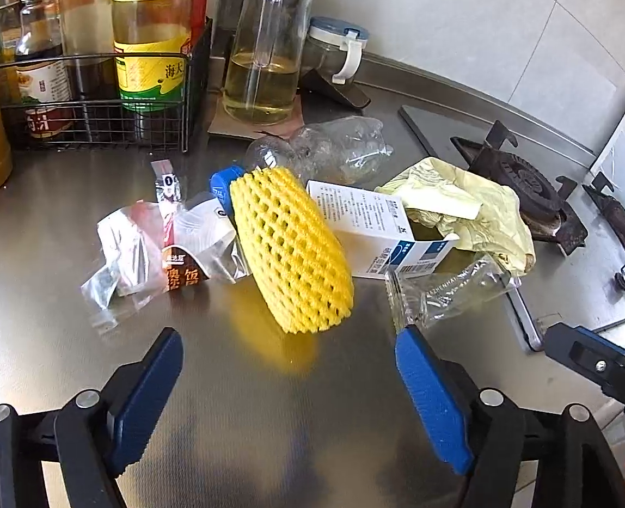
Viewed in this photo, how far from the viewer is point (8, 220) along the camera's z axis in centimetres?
17.8

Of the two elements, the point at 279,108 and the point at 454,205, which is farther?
the point at 279,108

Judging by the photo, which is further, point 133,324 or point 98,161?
point 98,161

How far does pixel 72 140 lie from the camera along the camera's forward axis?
9.47 inches

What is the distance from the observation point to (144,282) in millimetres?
170

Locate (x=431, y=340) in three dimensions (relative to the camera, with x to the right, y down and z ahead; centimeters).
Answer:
(8.2, 5.9, 21.6)

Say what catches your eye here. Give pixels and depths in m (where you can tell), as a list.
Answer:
- counter (20,329): 0.139 m
- yellow net (292,250)

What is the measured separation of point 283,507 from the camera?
0.423 feet

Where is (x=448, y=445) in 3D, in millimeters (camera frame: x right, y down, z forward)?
(35, 49, 71)

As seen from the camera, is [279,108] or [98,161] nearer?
[98,161]

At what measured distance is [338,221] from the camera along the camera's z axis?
201 mm

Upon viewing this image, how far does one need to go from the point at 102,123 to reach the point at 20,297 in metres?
0.170

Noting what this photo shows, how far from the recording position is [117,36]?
18.7 cm

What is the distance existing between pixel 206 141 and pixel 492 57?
1.858 feet

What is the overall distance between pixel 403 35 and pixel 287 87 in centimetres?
30.8

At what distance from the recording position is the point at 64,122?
0.734 feet

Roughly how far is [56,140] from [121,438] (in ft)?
0.974

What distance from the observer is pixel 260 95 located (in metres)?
0.306
